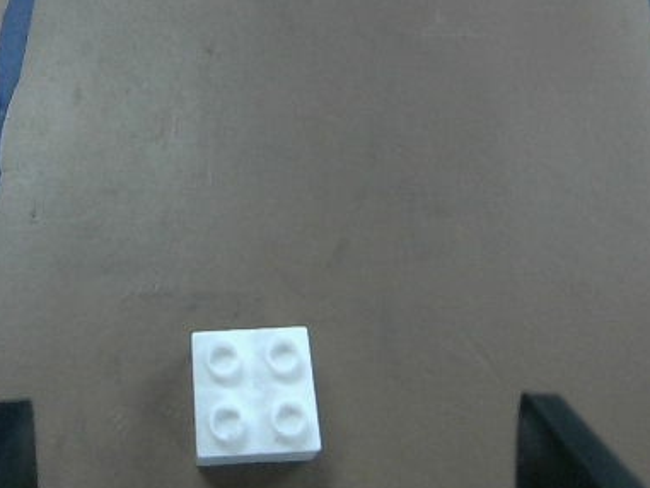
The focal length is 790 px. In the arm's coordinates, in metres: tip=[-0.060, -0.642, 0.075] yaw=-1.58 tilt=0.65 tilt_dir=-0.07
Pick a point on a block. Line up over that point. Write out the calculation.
Block: pixel (249, 374)
Spot straight below the gripper: (254, 455)
Offset right in the picture: about 0.000 m
Offset up in the picture: about 0.020 m
Picture right, in the arm's axes = (cos(yaw), sin(yaw)) = (cos(-1.58), sin(-1.58)) = (-0.009, -1.000)
Picture up, in the arm's axes = (-sin(yaw), cos(yaw)) = (1.000, -0.009)
Move = offset right * picture right + offset up * picture up = 0.000 * (-0.009, -1.000) + 0.020 * (1.000, -0.009) = (0.020, 0.000) m
Target = tip + move = (-0.060, -0.642) + (0.020, 0.000) = (-0.040, -0.642) m
Distance to move = sqrt(0.020^2 + 0.000^2) = 0.02000 m
Lined up already (within 0.02 m)? 0.02000 >= 0.02, so no
